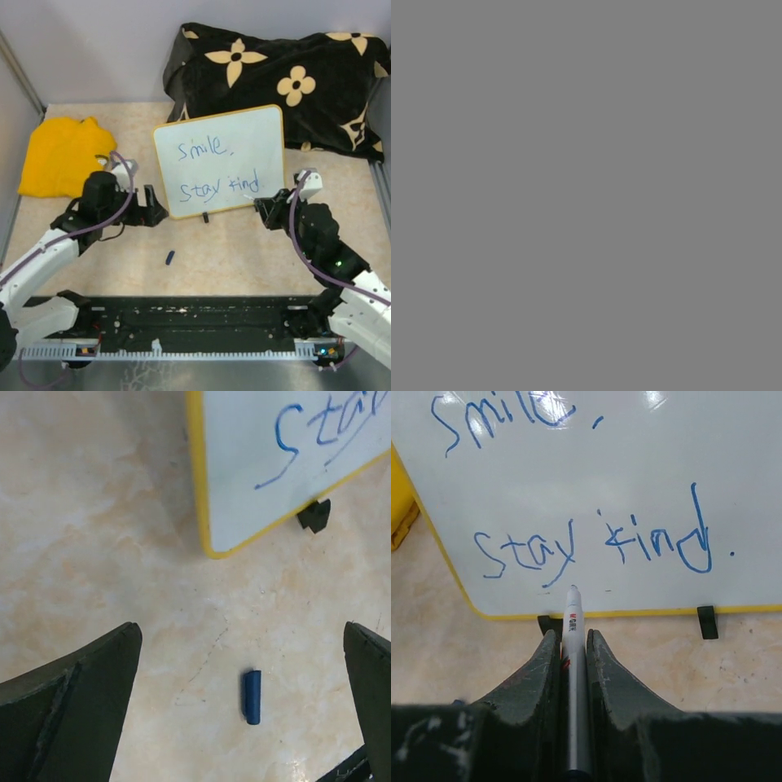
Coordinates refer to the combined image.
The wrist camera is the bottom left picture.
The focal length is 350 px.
How big is the gap between the gripper tips and the small blue cap at x=252, y=695? I need it in metres. -> Approximately 0.142 m.
